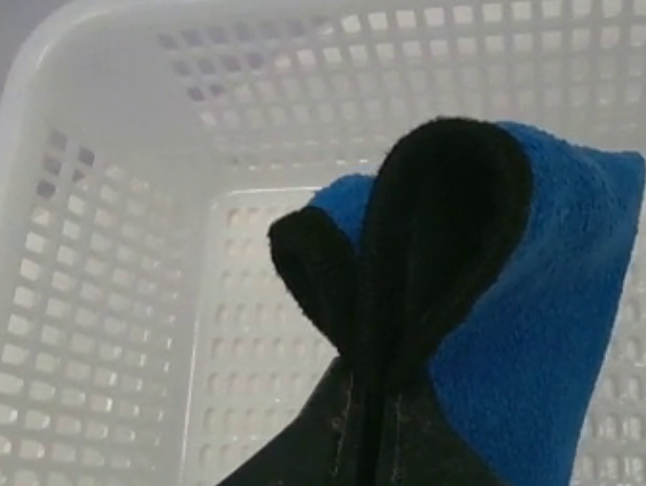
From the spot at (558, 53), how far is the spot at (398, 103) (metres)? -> Measured point to point, the spot at (558, 53) and the spot at (398, 103) are 0.067 metres apart.
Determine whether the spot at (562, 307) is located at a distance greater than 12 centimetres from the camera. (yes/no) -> yes
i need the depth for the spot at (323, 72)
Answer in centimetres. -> The camera is separated from the spot at (323, 72) by 30.4 centimetres.
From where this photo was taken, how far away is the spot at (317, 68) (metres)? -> The spot at (317, 68) sits 0.302 metres from the camera.
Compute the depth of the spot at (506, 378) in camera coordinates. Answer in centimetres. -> The spot at (506, 378) is at a depth of 14.6 centimetres.
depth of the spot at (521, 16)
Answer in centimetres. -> The estimated depth of the spot at (521, 16) from the camera is 27.0 centimetres.
